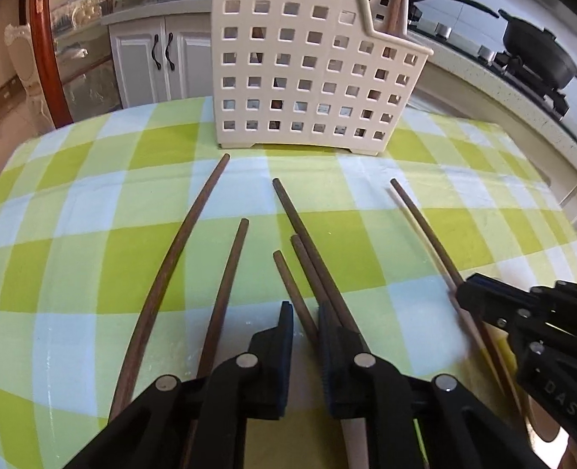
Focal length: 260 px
[request] Quick one: depth of the spot at (221, 187)? (Unit: inches)
[reply] Around 6.9 inches.
[request] Along the viewing direction, how far away is the spot at (505, 82)? (Unit: inches)
[reply] 11.5 inches.
[request] The spot at (205, 186) nearer to the lens than the spot at (349, 403)?
[reply] no
[request] For this image, is the spot at (402, 289) less than 10 inches away from the camera?
[reply] yes
[request] What's the camera's distance to the spot at (369, 401)? (Unit: inches)
[reply] That's 2.4 inches.
[request] Could you work out the distance between the spot at (192, 82) and the spot at (205, 186)? (Unit: inches)
[reply] It's about 26.9 inches.
